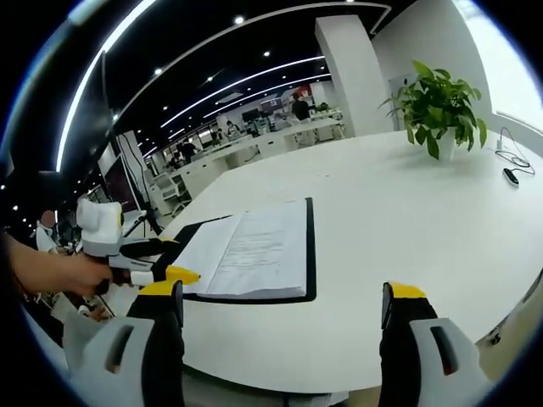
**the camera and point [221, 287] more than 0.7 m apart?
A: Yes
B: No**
B

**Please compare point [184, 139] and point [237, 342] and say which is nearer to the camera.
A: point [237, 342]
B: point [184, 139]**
A

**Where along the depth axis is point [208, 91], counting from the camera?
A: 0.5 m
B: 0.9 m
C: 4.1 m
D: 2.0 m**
C

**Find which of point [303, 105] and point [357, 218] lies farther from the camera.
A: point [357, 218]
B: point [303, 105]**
B

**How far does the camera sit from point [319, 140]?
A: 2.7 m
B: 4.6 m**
B

